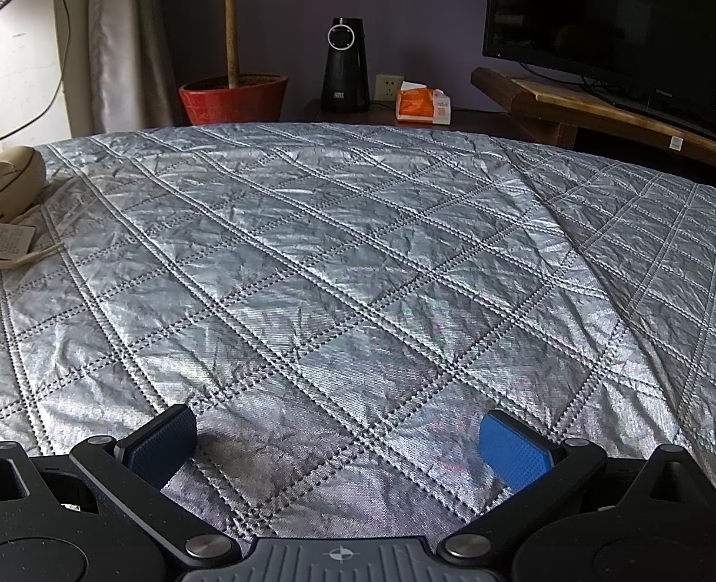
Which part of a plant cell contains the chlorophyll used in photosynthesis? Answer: The chloroplasts
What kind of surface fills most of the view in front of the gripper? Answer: A shiny, quilted silver cover
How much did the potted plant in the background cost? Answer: The photo can't show what the plant cost, so I can't tell.
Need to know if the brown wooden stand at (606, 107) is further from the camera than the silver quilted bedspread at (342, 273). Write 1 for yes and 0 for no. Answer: 1
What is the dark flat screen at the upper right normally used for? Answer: It is normally used for watching programmes and videos.
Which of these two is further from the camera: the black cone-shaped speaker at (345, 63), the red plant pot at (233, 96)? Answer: The black cone-shaped speaker is deeper.
